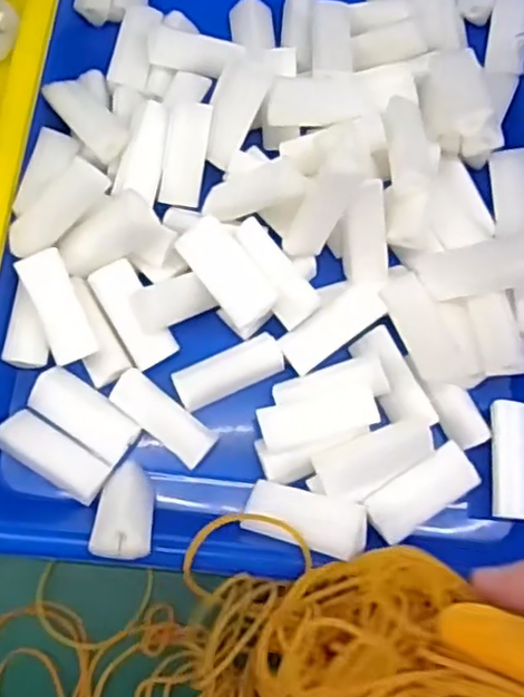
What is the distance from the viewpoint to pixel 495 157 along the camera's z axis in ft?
1.08

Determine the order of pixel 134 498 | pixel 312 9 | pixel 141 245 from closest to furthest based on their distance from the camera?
1. pixel 134 498
2. pixel 141 245
3. pixel 312 9

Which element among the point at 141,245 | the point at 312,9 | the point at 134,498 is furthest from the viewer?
the point at 312,9

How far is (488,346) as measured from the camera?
0.942ft

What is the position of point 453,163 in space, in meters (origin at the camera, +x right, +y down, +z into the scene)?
(0.087, -0.084, 0.323)

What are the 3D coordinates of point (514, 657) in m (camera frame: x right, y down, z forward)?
(0.071, 0.086, 0.213)

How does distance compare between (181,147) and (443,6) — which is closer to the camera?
(181,147)

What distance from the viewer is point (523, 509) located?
289 mm

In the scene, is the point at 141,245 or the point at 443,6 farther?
the point at 443,6

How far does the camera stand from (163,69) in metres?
0.33

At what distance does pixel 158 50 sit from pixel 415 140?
0.413 ft

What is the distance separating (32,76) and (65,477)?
0.17 meters

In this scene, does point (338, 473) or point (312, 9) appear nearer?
point (338, 473)

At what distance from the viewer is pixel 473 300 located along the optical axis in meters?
0.30

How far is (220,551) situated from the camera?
0.29 metres

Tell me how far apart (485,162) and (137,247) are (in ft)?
0.54

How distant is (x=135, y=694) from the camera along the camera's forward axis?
287 mm

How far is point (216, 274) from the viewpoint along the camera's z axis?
29.3 centimetres

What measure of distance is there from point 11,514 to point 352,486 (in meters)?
0.13

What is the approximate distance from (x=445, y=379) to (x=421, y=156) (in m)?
0.09

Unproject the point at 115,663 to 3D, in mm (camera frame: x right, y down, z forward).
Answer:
(-57, 121, 289)

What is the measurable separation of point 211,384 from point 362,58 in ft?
0.56

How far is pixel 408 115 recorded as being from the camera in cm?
30.7
